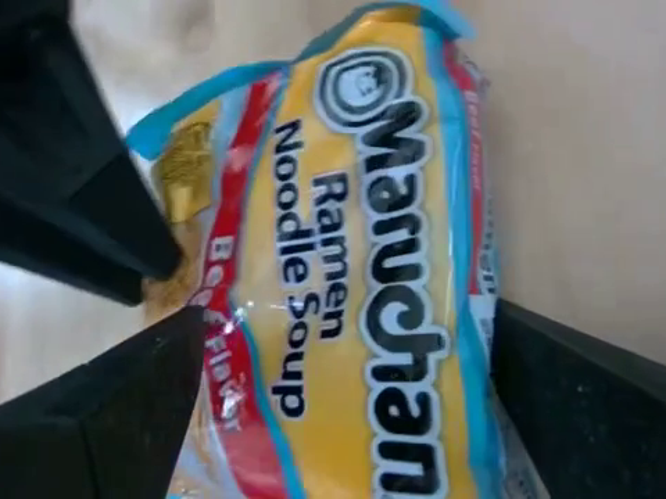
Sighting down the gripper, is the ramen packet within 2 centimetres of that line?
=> No
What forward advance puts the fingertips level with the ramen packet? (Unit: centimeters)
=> 1.0 centimetres
